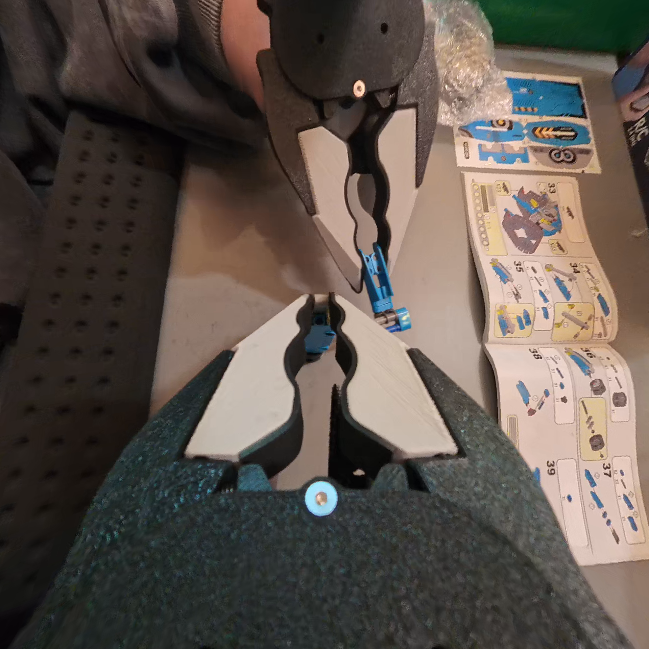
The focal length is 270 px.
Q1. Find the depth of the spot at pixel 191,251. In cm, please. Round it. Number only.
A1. 25

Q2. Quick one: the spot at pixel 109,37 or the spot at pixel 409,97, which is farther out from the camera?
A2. spot at pixel 109,37

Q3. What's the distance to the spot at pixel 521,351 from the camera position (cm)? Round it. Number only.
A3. 25

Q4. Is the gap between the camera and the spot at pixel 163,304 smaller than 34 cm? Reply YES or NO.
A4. YES

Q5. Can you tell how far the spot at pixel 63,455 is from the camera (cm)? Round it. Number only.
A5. 19

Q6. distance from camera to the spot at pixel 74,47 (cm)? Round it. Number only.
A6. 21

